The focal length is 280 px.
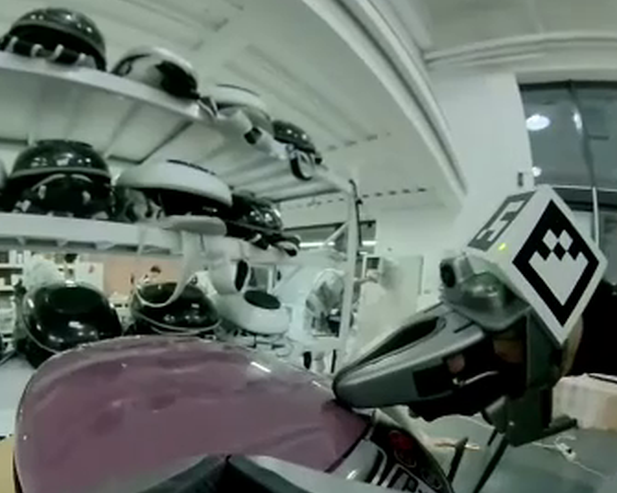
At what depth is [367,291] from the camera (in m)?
4.317

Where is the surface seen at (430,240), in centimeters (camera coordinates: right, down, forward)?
(187.9, -14.4, 447.9)

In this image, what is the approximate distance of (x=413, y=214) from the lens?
4.731 metres

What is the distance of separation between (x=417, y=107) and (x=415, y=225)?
8.068 ft

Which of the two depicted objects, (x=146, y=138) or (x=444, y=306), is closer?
(x=444, y=306)

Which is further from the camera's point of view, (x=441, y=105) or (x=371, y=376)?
(x=441, y=105)

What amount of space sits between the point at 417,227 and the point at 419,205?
1.144ft

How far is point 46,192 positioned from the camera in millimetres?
469

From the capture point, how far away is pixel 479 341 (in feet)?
0.516

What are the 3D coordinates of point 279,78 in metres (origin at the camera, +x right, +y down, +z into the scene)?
(-0.168, -1.354, 2.191)

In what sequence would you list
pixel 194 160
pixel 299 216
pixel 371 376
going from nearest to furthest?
pixel 371 376
pixel 194 160
pixel 299 216

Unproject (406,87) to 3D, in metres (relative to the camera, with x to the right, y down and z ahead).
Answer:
(0.820, -1.283, 2.264)

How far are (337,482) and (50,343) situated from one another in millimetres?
826

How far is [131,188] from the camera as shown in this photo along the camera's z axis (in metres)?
0.760

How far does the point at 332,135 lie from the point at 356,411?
3.233 meters

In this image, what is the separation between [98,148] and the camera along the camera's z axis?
3.250ft

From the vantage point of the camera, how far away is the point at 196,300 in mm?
903

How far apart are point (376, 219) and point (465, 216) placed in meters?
1.422

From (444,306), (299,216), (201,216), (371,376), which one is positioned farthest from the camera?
(299,216)

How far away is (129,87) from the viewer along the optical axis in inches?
25.90

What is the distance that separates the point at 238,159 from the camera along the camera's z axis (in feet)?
4.166

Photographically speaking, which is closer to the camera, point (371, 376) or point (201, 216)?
point (371, 376)

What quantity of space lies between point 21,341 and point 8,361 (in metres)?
0.079
